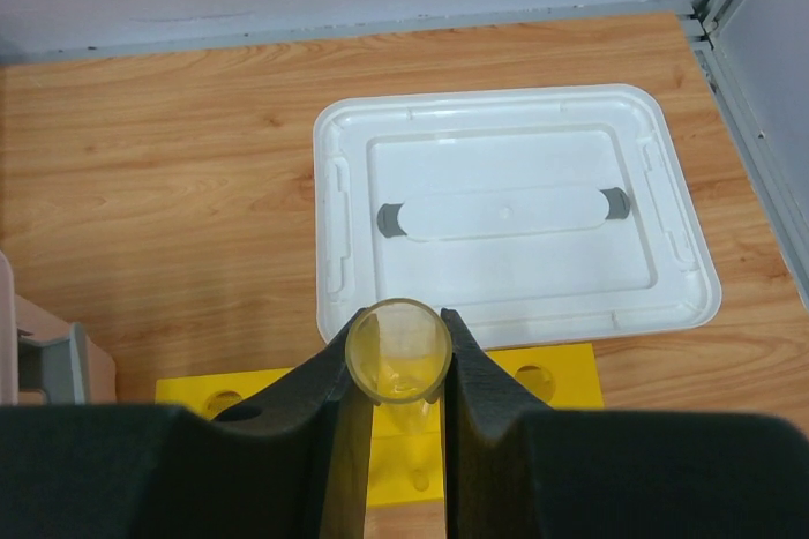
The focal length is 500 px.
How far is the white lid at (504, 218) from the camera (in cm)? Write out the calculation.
Real span ≈ 29.7 cm
Edge pixels: (316, 228), (693, 208)
Apparent span = √((693 − 316)² + (228 − 208)²) = 378 px
Depth = focal length × real span / apparent span = 500 × 29.7 / 378 = 39.3 cm
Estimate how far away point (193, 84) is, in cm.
43.5
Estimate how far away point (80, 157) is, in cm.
40.3
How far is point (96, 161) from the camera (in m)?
0.402
